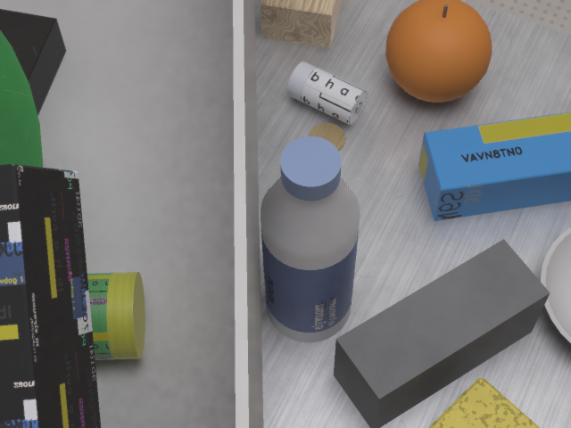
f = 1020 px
**Is the battery seen at (326,93) in front of the bottle seen at (310,242), as seen from the camera? Return JSON.**
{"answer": false}

**Is the block seen at (438,333) in front of point (177,119), as seen from the camera? Return JSON.**
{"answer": true}

**Is point (137,12) in front of point (384,285), as seen from the camera? Return JSON.**
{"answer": false}

**Is point (352,272) in front of point (103,193), as seen from the camera? Return JSON.**
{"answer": true}

